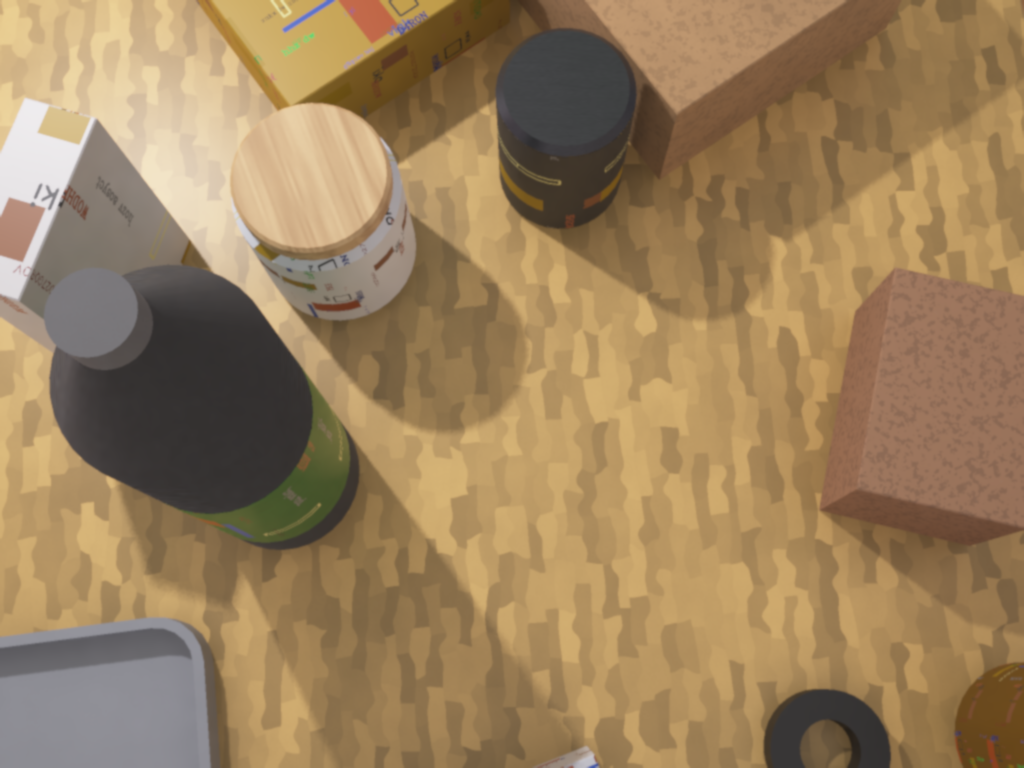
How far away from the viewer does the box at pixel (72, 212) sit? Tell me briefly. Roughly 55.8 cm.
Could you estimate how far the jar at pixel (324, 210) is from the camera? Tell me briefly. 59.8 cm from the camera.
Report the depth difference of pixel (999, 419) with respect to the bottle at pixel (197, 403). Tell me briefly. 18.0 cm farther.
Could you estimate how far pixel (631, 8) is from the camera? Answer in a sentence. It's about 65.0 cm away.
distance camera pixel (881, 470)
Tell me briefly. Around 59.6 cm.
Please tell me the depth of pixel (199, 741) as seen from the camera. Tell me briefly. Looks like 62.5 cm.
